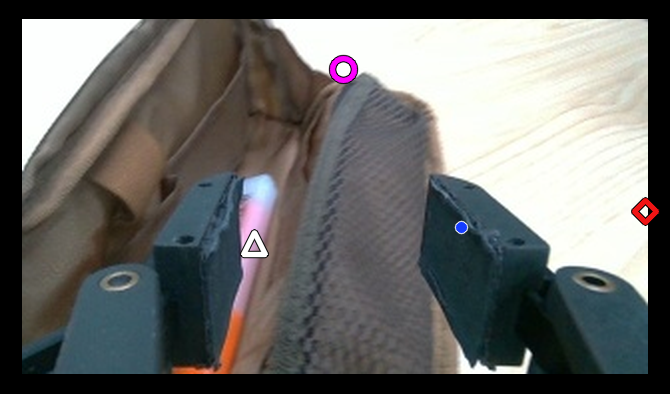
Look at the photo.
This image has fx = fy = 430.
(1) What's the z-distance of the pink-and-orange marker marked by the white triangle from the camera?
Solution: 20.6 centimeters
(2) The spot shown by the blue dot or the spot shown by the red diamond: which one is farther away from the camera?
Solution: The spot shown by the red diamond
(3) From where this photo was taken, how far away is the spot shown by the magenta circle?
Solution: 34.5 centimeters
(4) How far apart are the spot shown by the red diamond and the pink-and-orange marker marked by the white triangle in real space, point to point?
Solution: 23.2 centimeters
